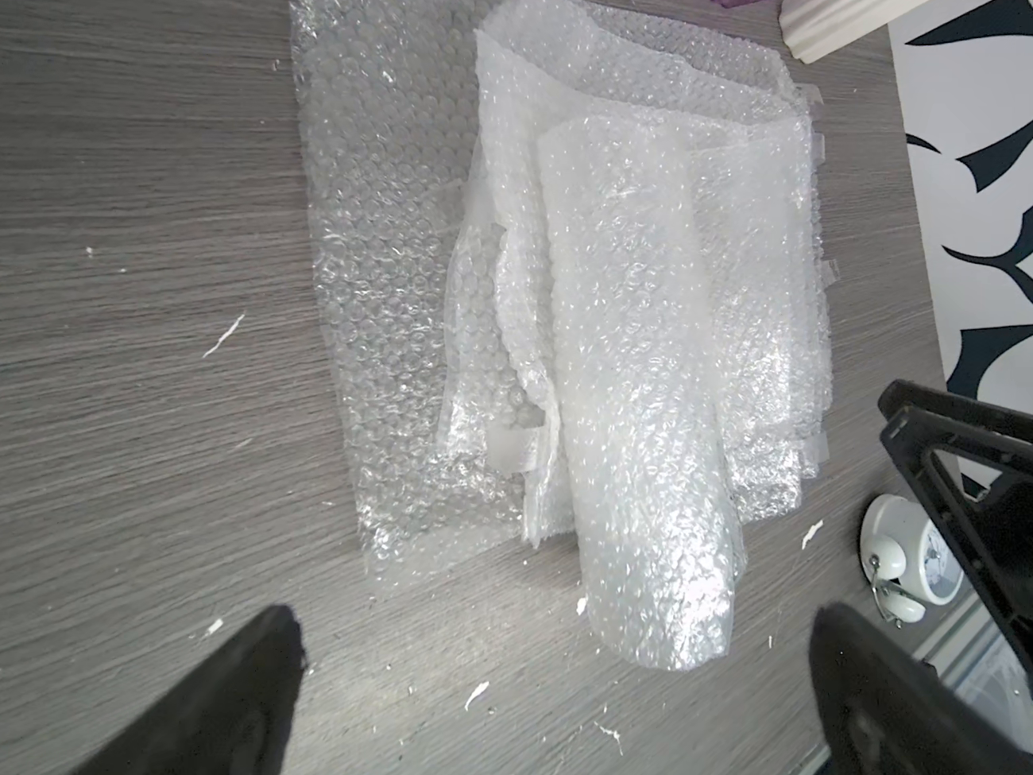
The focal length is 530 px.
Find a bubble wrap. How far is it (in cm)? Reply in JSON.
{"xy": [656, 522], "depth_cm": 27.3}
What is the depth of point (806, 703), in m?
0.427
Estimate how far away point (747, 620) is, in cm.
40.2
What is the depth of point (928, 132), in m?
0.635
